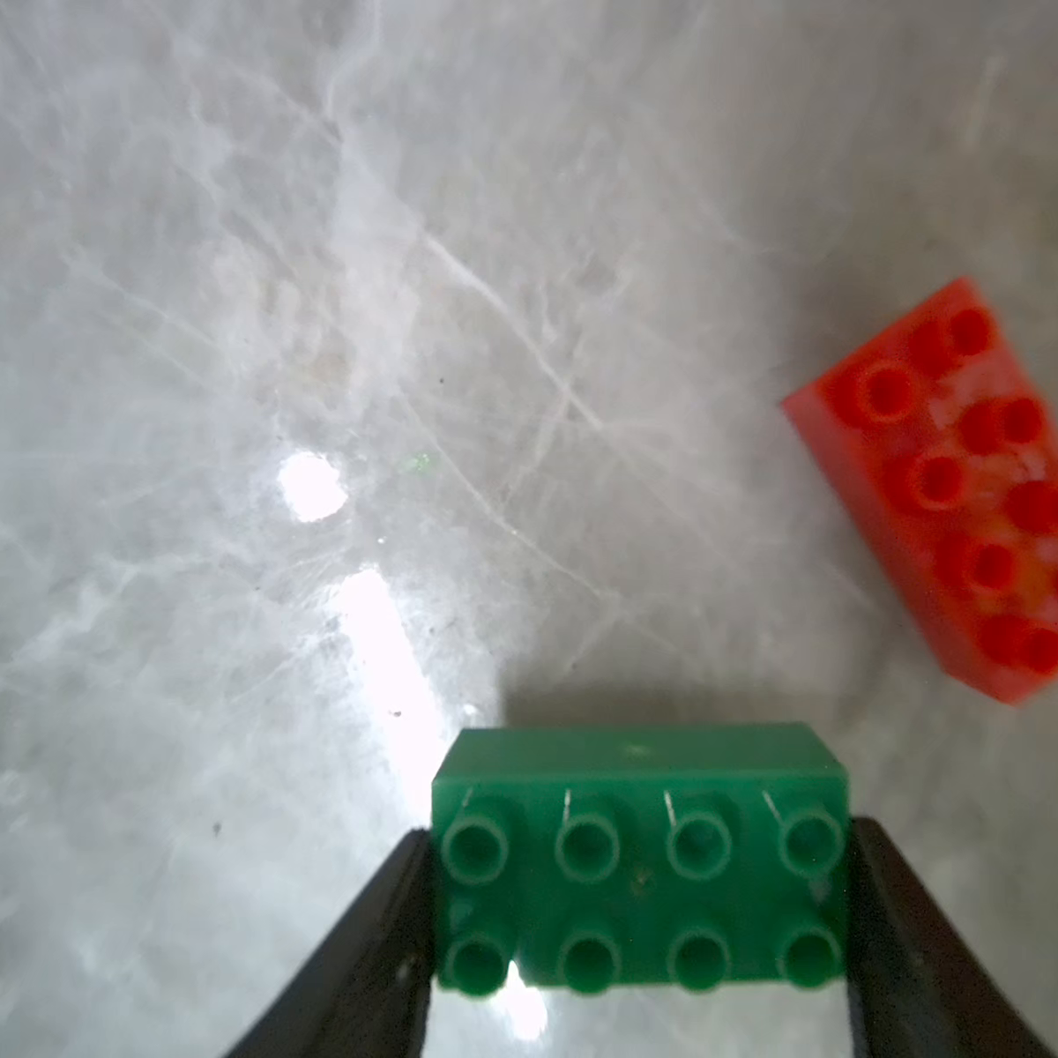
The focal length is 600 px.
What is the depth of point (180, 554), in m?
0.119
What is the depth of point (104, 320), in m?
0.117
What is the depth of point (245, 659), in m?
0.120
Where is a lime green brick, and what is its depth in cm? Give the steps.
Location: (639, 853)
Endpoints: (438, 863), (843, 855)
Span in the image = √((843 - 438)² + (863 - 855)²) = 405 px
Physical span ≈ 5.7 cm
Depth = focal length · physical span / span in the image = 600 · 5.7 / 405 = 8.4 cm
